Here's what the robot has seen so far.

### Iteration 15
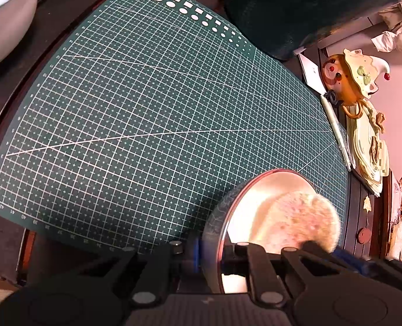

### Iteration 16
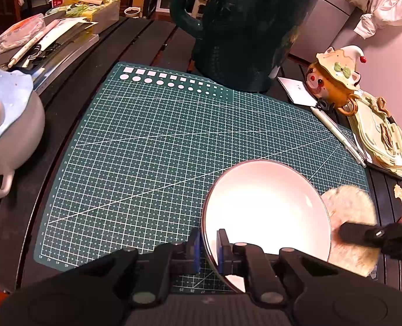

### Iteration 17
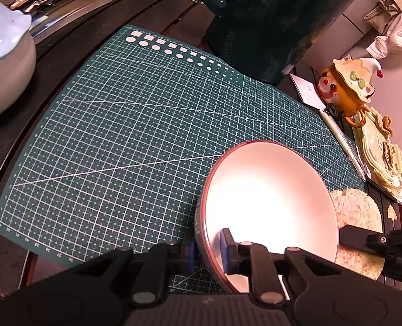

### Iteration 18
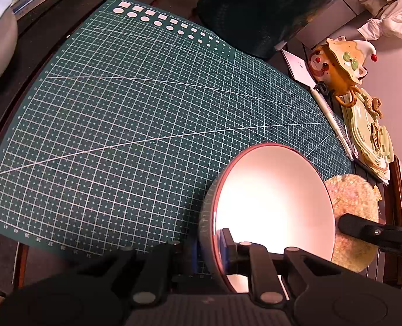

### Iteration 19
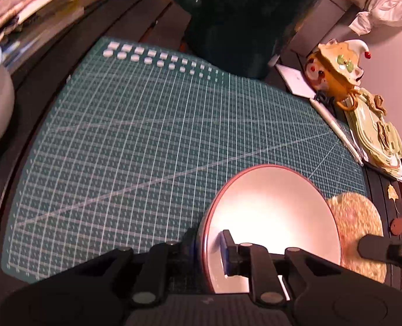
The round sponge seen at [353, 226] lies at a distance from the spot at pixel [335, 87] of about 28.8 centimetres.
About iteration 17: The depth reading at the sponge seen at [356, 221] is 13.8 centimetres.
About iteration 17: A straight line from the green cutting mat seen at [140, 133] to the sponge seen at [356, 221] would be 20.1 centimetres long.
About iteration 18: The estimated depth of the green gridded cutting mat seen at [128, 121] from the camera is 17.1 centimetres.
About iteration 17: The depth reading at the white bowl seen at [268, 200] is 15.9 centimetres.
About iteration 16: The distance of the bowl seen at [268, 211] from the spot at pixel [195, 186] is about 8.5 centimetres.
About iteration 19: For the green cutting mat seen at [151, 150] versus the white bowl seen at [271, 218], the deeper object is the green cutting mat.
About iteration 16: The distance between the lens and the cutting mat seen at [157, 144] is 23.6 centimetres.
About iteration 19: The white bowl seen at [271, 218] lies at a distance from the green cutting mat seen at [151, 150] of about 11.8 centimetres.
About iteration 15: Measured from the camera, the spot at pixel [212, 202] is 18.4 centimetres away.
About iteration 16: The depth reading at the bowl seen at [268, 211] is 16.2 centimetres.
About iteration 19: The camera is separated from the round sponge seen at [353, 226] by 13.1 centimetres.
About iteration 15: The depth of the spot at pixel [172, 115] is 17.9 centimetres.
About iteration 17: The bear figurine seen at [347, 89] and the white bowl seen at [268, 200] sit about 30.3 centimetres from each other.
